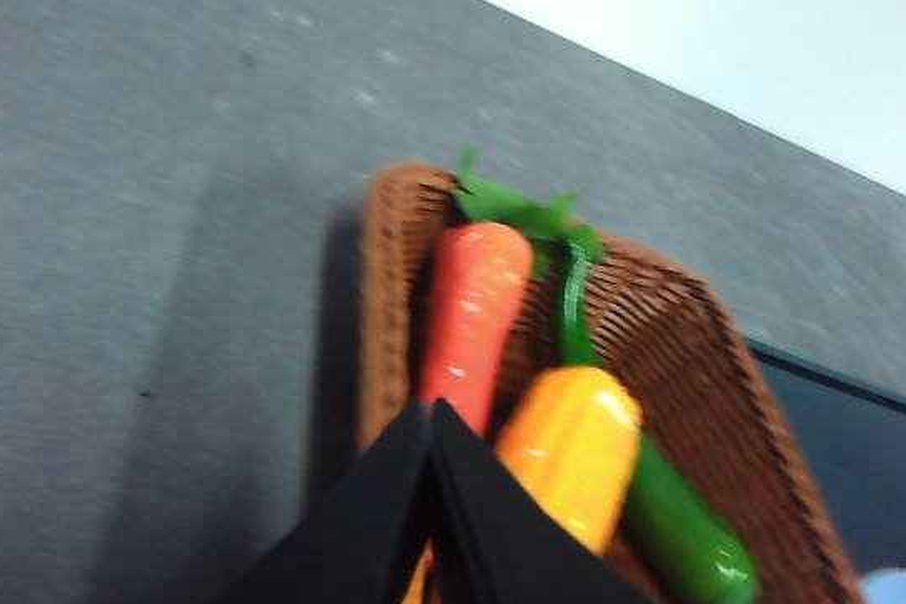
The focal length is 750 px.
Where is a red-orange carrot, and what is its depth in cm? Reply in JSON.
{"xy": [485, 260], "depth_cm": 30.4}
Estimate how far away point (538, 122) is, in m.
0.595
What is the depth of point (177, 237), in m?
0.330
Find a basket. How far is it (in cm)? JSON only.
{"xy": [667, 335], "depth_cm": 38.2}
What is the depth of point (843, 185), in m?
0.856
